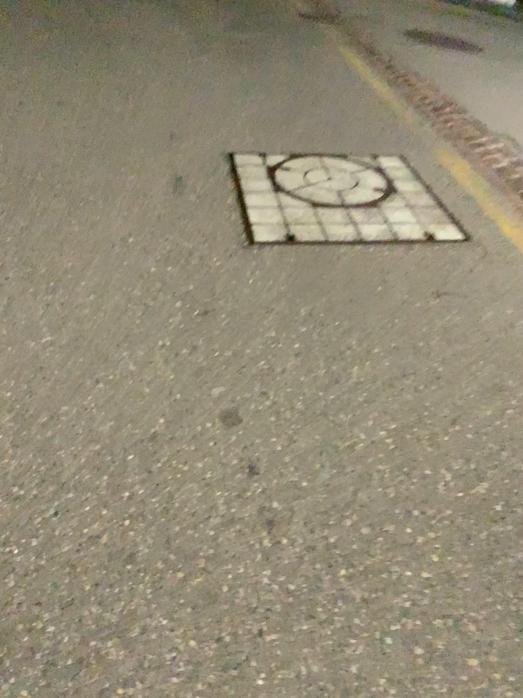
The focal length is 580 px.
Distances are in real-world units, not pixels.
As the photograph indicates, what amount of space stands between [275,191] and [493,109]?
2515 millimetres

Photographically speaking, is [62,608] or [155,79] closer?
[62,608]

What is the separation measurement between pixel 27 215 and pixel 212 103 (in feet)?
7.19

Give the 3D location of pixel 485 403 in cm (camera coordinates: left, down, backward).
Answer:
(-78, 21, -201)

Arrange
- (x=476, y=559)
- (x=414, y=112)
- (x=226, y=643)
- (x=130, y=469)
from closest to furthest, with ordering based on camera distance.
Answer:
(x=226, y=643) < (x=476, y=559) < (x=130, y=469) < (x=414, y=112)

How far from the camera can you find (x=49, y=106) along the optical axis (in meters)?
4.15

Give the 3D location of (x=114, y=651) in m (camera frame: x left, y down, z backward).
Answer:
(0.32, 0.68, -1.28)

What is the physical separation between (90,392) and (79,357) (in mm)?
191

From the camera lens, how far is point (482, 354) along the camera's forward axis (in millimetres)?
2229

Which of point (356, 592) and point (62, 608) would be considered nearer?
point (62, 608)

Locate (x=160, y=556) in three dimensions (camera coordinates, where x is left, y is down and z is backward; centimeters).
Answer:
(25, 54, -147)

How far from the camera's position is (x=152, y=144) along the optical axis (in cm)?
366

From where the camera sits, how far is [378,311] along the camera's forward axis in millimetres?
2404

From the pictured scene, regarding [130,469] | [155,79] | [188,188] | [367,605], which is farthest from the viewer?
[155,79]

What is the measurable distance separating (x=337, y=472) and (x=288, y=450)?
0.53ft

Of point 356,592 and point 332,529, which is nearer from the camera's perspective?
point 356,592

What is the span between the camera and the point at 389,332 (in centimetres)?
229

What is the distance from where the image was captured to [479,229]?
3.05 m

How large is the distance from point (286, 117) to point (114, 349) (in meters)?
2.90

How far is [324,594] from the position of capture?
1.43 metres

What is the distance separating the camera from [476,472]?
5.80 feet

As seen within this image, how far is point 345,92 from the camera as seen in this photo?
16.2ft

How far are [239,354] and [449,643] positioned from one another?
3.71ft
